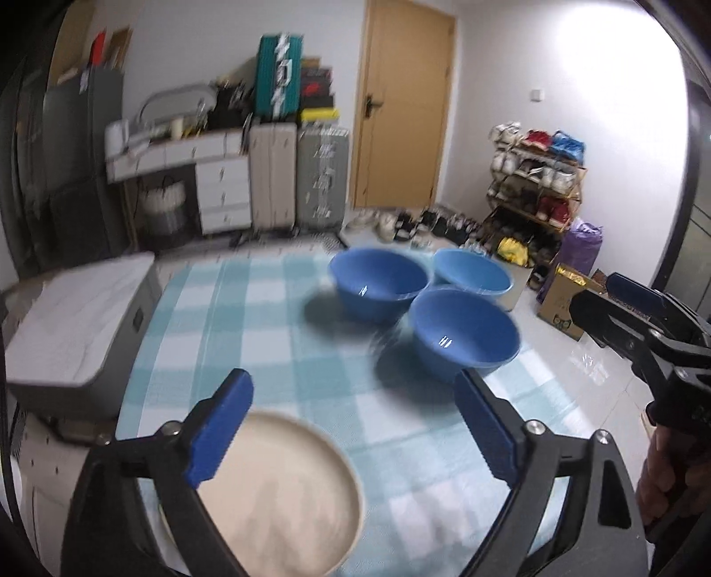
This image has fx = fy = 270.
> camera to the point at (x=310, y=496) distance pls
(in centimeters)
21.7cm
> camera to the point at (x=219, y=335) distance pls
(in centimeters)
40.1cm
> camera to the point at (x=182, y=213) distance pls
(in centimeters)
151.2cm
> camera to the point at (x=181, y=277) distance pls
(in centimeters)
52.8cm
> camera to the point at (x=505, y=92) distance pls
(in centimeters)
145.5cm
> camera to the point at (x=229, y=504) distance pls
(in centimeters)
19.3cm
